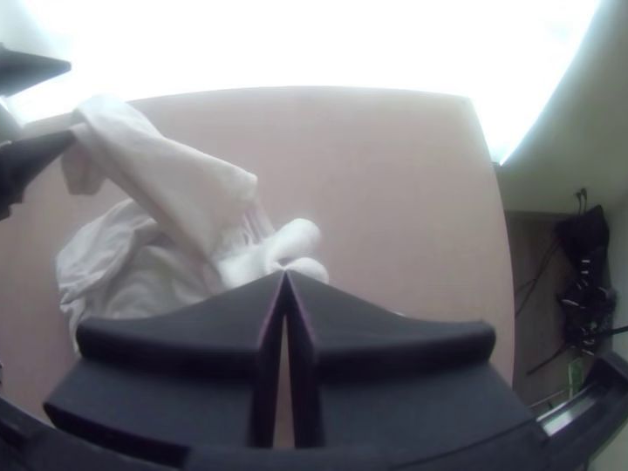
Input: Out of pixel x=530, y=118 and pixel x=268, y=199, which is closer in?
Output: Pixel x=268, y=199
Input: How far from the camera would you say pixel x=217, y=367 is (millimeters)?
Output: 41 mm
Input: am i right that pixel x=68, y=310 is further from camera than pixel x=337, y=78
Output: No
